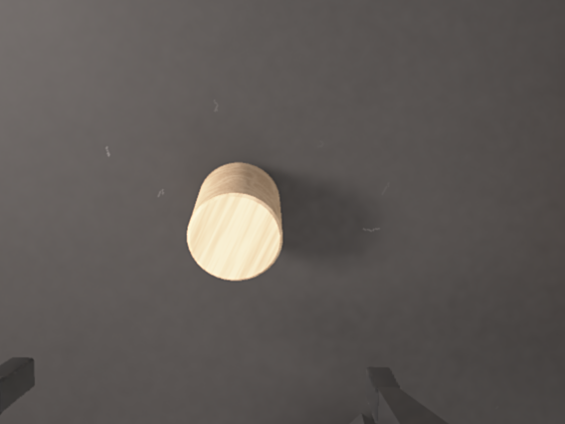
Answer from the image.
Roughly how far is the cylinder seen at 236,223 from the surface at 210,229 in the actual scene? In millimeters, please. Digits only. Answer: 8
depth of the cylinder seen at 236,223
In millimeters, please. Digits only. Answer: 157
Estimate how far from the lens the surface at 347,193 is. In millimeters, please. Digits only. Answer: 191
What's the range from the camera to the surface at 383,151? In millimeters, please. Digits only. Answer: 186
